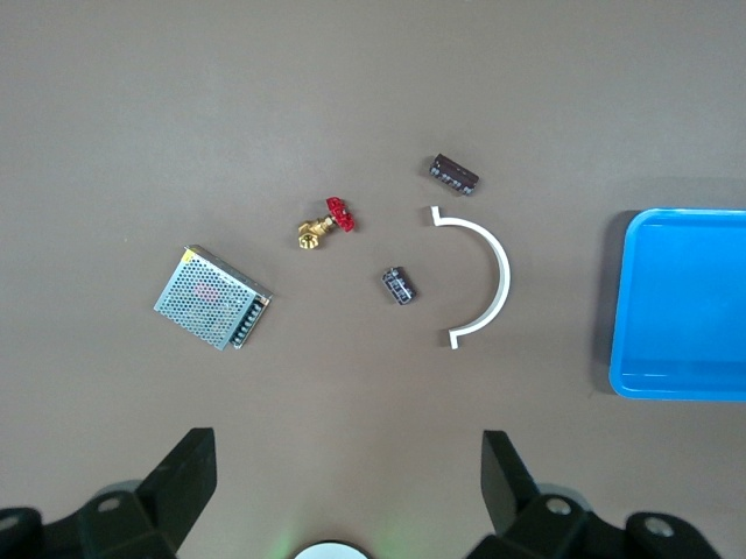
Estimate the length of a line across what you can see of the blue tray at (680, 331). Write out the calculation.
Physical span ≈ 26.0 cm
Opposite edges: (677, 398), (680, 210)
Span in the image = √((680 − 677)² + (398 − 210)²) = 188 px
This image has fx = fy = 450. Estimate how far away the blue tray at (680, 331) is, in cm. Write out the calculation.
Distance = focal length × physical span ÷ span in the image = 450 × 26.0 ÷ 188 = 62.2 cm
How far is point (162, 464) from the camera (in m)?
0.125
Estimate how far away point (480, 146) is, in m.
0.600
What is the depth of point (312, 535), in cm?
70.3
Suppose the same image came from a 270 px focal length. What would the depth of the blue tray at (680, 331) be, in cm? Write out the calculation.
Distance = focal length × physical span ÷ span in the image = 270 × 26.0 ÷ 188 = 37.3 cm
